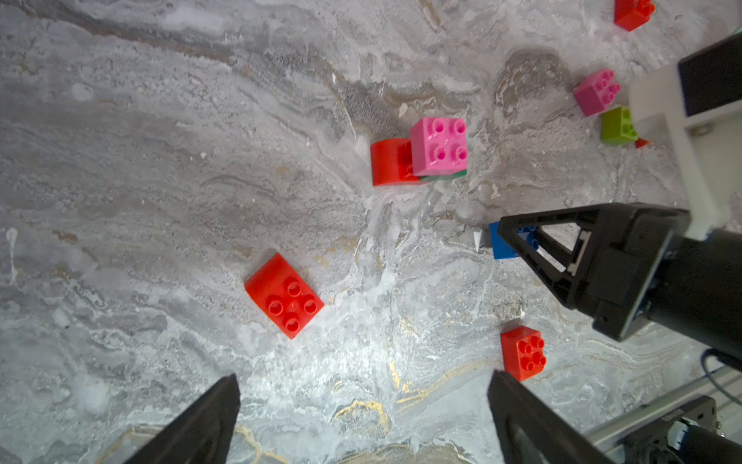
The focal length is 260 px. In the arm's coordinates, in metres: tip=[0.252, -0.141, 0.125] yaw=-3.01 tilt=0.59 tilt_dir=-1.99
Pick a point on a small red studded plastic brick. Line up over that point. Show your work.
Small red studded plastic brick: at (279, 292)
Spot straight below the gripper: (316, 312)
Error right in the picture ≈ -0.028 m
Error up in the picture ≈ 0.019 m
Picture right, in the arm's axes = (cos(yaw), sin(yaw)) = (cos(-3.01), sin(-3.01)) = (-0.991, -0.131)
Picture up, in the arm's axes = (-sin(yaw), cos(yaw)) = (0.131, -0.991)
Move = error right × picture right + error up × picture up = -0.028 × (-0.991, -0.131) + 0.019 × (0.131, -0.991) = (0.030, -0.015) m
Target = tip + move = (0.252, -0.141) + (0.030, -0.015) = (0.282, -0.156) m
Distance to move = √(0.030² + (-0.015)²) = 0.034 m
Lined up before moving (within 0.02 m)? 0.034 ≥ 0.02, so no
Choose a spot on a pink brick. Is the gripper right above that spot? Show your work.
Pink brick: at (436, 134)
Spot straight below the gripper: (316, 312)
Error right in the picture ≈ 0.064 m
Error up in the picture ≈ 0.114 m
Picture right, in the arm's axes = (cos(yaw), sin(yaw)) = (cos(-3.01), sin(-3.01)) = (-0.991, -0.131)
Picture up, in the arm's axes = (-sin(yaw), cos(yaw)) = (0.131, -0.991)
Move = error right × picture right + error up × picture up = 0.064 × (-0.991, -0.131) + 0.114 × (0.131, -0.991) = (-0.048, -0.121) m
Target = tip + move = (0.252, -0.141) + (-0.048, -0.121) = (0.204, -0.262) m
Distance to move = √((-0.048)² + (-0.121)²) = 0.130 m
Lined up (within 0.02 m)? 0.130 ≥ 0.02, so no
